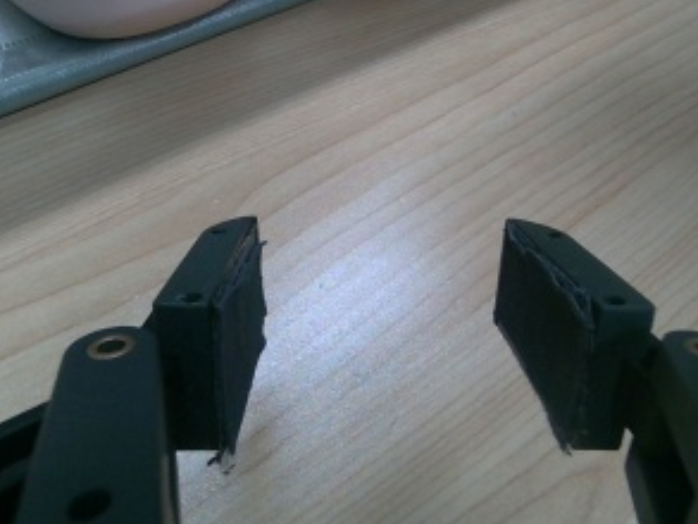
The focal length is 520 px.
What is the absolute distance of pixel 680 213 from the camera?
190mm

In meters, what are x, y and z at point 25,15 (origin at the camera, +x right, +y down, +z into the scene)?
(-0.120, -0.091, 0.190)

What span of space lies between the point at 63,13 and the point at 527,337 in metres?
0.174

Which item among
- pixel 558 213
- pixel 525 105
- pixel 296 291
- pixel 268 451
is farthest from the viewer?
pixel 525 105

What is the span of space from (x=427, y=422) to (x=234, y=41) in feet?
0.526

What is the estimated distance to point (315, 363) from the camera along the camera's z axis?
0.146m

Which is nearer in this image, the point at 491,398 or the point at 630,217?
the point at 491,398

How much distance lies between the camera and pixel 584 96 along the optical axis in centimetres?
21.5

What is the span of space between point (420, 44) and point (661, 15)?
0.130m

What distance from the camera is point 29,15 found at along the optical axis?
0.588ft

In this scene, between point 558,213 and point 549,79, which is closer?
point 558,213

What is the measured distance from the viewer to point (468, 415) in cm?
14.3

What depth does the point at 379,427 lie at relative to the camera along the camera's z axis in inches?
5.47

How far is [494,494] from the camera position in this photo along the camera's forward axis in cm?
13.4

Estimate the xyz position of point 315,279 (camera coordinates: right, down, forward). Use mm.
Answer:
(-10, 5, 159)

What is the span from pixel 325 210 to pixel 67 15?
0.106 m

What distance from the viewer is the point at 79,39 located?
18.5 centimetres

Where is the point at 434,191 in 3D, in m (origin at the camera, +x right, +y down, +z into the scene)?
(0.030, -0.024, 0.181)

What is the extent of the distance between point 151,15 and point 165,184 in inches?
2.31

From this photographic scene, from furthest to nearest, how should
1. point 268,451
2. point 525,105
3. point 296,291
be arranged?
point 525,105, point 296,291, point 268,451

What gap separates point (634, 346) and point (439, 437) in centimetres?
7.3

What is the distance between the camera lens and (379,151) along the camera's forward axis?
0.611ft

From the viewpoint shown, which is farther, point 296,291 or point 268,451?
point 296,291
